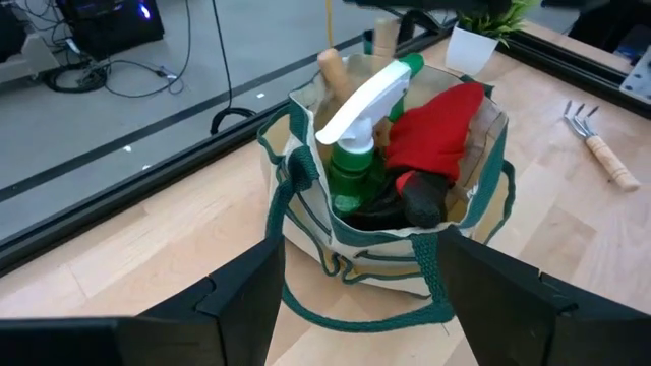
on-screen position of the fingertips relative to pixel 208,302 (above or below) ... above
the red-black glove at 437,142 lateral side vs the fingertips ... right
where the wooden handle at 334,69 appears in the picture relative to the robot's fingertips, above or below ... above
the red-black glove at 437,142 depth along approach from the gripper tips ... 5 inches
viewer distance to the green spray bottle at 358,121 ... 9 inches
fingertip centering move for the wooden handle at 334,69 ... left by 0 inches / up by 2 inches
